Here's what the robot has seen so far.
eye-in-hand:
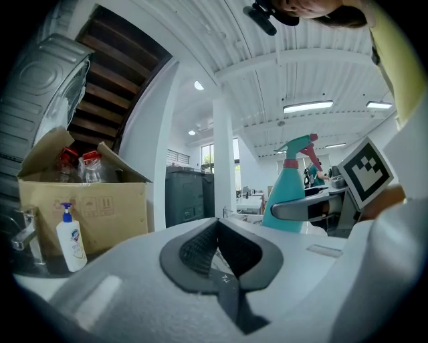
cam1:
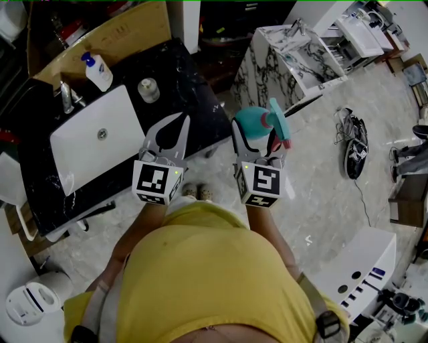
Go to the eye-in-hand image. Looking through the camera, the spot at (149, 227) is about 2.0 feet away.
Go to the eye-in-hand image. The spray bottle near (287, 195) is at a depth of 0.5 feet.
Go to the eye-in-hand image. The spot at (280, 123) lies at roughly 6.8 feet from the camera.
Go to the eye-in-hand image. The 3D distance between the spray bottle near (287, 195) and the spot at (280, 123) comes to 8.9 feet.
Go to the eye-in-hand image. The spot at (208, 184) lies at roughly 5.2 feet from the camera.
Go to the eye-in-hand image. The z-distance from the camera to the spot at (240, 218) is 3.4 feet.
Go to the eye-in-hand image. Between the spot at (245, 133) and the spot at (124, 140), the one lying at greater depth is the spot at (245, 133).
